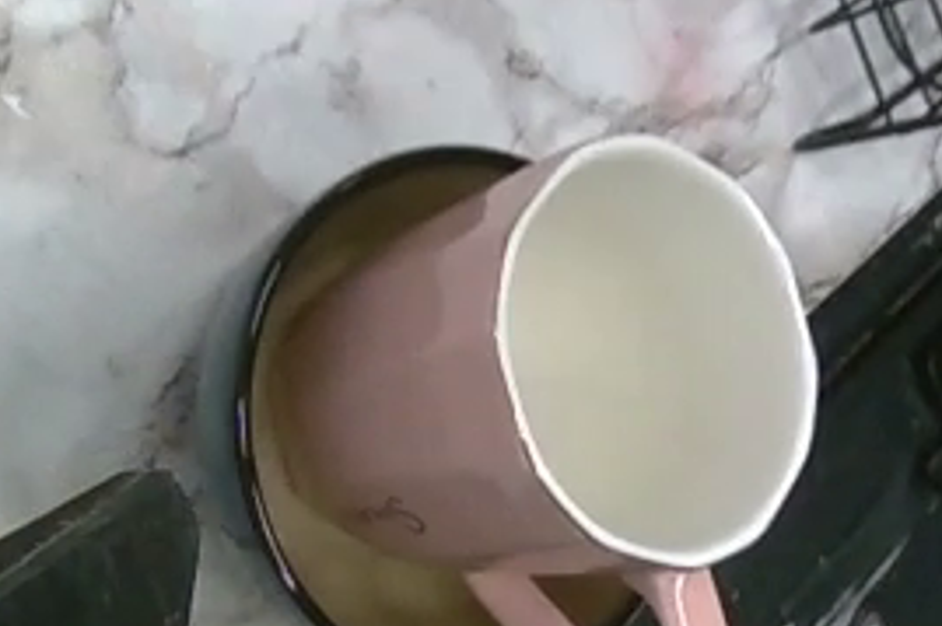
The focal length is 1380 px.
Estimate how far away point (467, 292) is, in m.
0.251
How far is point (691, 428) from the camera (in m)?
0.298
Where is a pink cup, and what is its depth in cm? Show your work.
Location: (562, 382)
Edge pixels: (467, 568), (755, 203)
Span in the image = sqrt((755 - 467)^2 + (568 - 203)^2) = 465 px
Physical span ≈ 9.6 cm
Distance = focal length * physical span / span in the image = 1380 * 9.6 / 465 = 28.5 cm
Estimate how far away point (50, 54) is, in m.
0.311
